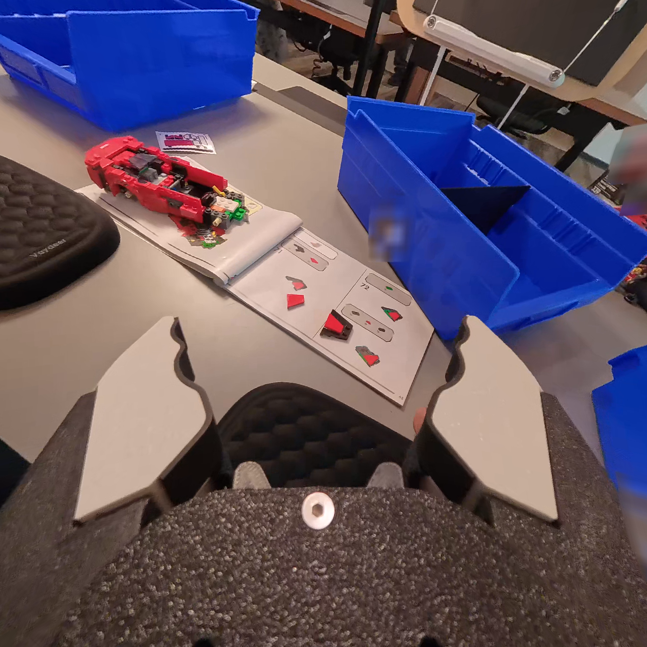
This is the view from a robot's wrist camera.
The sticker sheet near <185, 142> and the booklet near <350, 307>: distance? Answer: roughly 32.4 cm
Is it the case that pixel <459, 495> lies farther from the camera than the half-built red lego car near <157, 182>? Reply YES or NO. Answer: NO
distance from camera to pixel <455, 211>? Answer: roughly 21.2 cm
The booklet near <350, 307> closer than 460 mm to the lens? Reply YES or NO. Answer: YES
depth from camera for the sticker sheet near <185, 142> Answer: roughly 36.3 cm
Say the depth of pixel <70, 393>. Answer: roughly 17.4 cm
